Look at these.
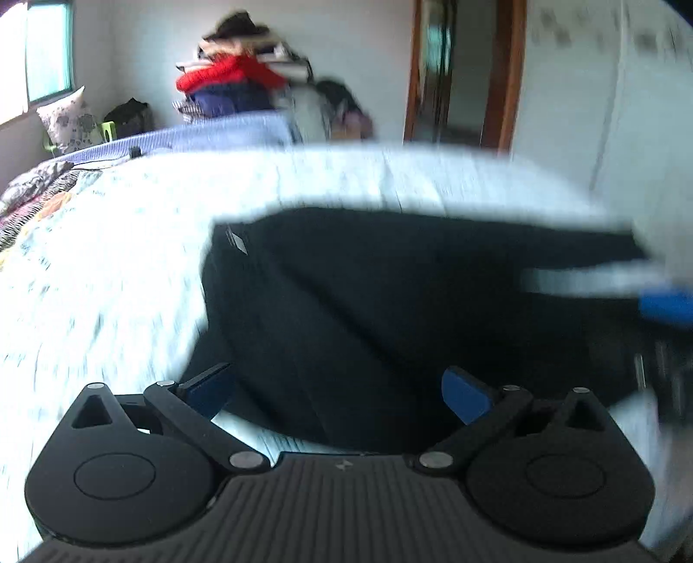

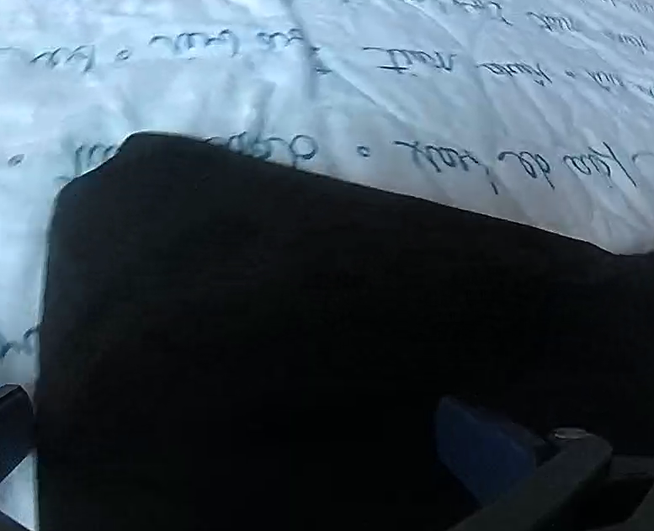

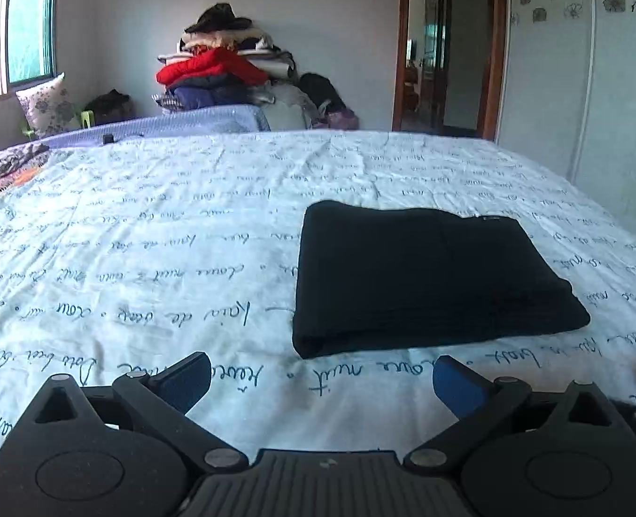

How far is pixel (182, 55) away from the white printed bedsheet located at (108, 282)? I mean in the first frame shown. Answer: 2647 millimetres
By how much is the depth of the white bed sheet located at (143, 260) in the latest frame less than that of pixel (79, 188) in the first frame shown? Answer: 291 millimetres
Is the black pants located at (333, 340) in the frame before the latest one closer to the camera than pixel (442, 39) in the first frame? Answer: yes
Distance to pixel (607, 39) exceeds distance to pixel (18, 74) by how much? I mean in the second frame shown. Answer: 148 millimetres
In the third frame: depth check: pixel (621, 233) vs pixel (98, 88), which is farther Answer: pixel (98, 88)
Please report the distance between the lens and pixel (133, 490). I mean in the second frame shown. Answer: 121 millimetres
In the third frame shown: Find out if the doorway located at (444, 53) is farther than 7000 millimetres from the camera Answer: no
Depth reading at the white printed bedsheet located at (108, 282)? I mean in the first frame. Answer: 360 millimetres
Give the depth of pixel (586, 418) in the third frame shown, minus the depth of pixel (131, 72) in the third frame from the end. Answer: -1793 millimetres
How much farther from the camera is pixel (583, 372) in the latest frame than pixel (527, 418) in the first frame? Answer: 131 millimetres
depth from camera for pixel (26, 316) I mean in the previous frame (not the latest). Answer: 140 millimetres
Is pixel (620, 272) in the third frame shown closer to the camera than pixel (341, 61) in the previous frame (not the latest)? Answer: no
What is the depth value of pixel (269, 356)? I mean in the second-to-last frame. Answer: 146 millimetres
